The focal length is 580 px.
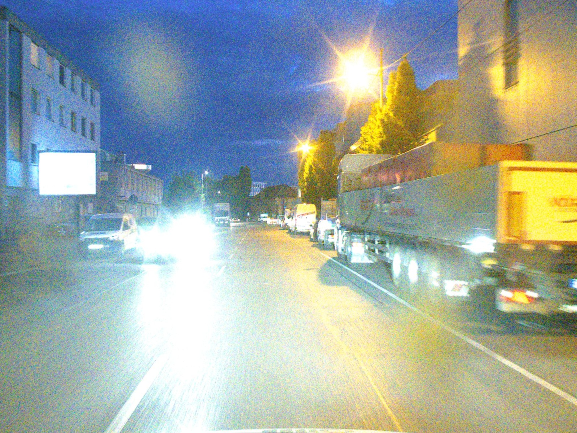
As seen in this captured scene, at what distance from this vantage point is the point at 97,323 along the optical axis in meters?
8.33

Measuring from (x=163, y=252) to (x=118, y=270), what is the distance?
13.8 ft

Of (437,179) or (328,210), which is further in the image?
(328,210)

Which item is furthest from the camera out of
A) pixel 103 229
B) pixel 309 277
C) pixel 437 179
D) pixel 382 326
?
pixel 103 229

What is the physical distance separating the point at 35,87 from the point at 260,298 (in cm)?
3342

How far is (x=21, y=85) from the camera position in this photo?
36344mm

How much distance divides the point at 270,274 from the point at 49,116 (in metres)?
32.4

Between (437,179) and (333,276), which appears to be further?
(333,276)

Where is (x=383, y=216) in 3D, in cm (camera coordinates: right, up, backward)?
(227, 0, -1396)

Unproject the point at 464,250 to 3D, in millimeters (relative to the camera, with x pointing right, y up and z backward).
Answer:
(2870, -537, -9569)

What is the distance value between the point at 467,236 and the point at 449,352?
219cm

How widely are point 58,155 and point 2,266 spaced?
19146mm

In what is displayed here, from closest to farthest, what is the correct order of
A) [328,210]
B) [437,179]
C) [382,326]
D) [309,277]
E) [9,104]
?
[382,326], [437,179], [309,277], [328,210], [9,104]

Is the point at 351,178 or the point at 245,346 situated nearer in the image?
the point at 245,346

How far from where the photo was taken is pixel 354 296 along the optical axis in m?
11.4

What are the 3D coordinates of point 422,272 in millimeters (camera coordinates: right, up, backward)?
(2501, -1009, -10950)

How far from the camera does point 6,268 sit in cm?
1860

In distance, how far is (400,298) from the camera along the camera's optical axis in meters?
11.2

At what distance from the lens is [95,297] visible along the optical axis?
11.1m

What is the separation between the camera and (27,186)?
1459 inches

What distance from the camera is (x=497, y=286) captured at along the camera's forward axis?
41.0 ft

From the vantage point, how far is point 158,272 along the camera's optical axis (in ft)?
52.9

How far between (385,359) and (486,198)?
2.70 metres
